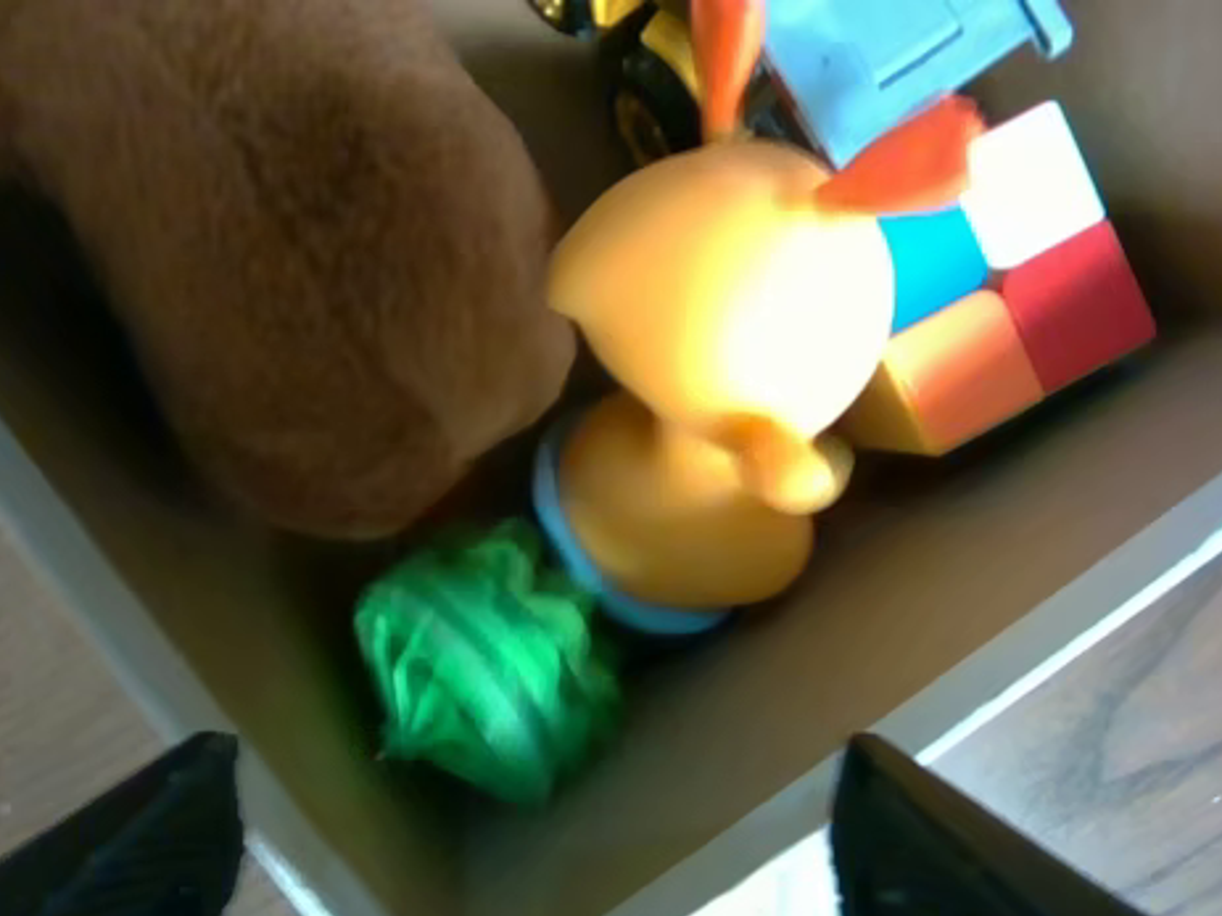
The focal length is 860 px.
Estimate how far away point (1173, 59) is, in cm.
13.9
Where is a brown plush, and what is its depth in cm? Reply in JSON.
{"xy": [267, 146], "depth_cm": 10.4}
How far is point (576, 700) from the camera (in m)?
0.164
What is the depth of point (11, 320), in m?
0.127
